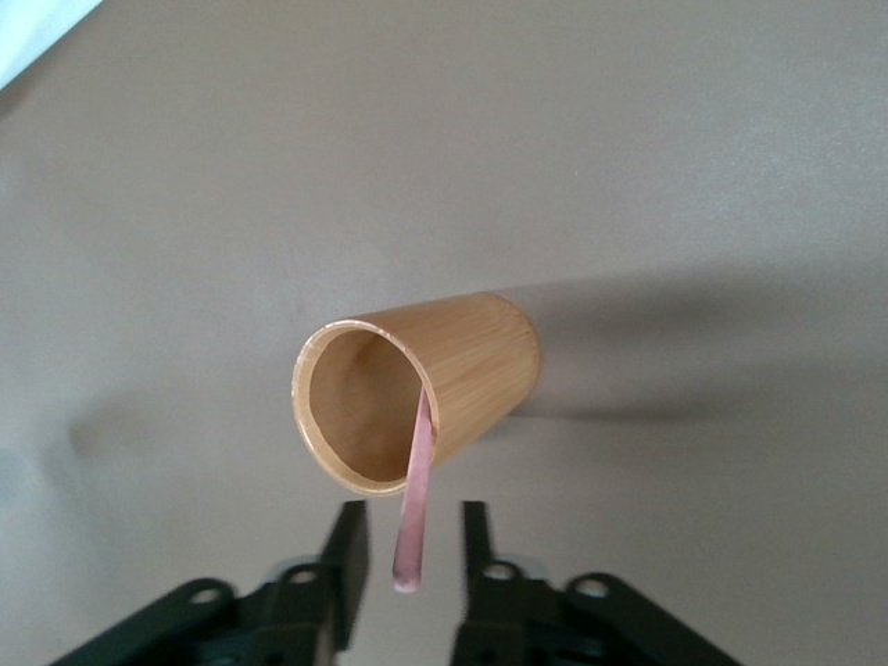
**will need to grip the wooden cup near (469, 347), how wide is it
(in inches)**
About 3.0 in across.

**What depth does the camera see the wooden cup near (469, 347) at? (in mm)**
Close to 262 mm.

